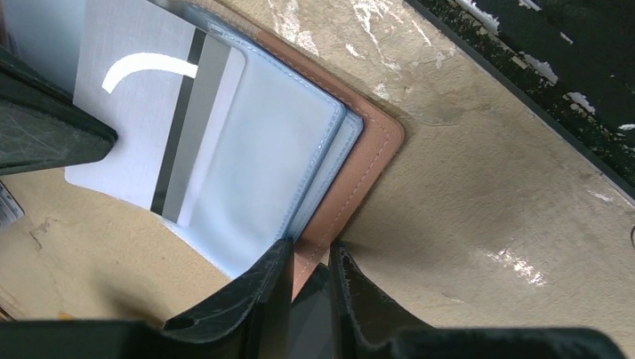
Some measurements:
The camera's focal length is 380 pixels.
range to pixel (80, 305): 0.271 m.
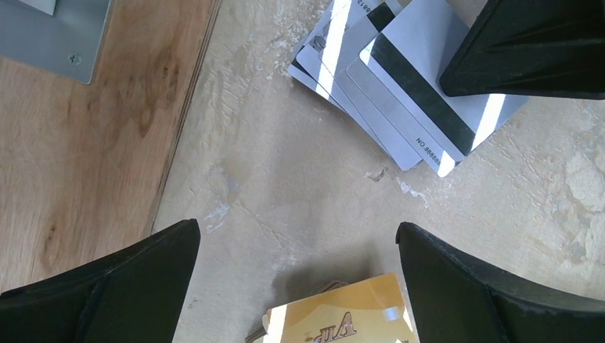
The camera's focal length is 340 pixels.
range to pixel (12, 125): 0.224 m.
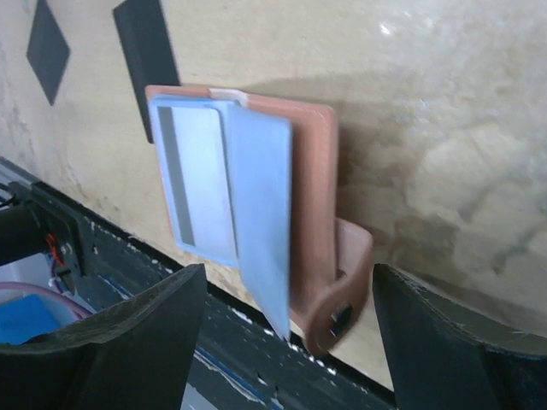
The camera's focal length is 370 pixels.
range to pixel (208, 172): 0.201 m.
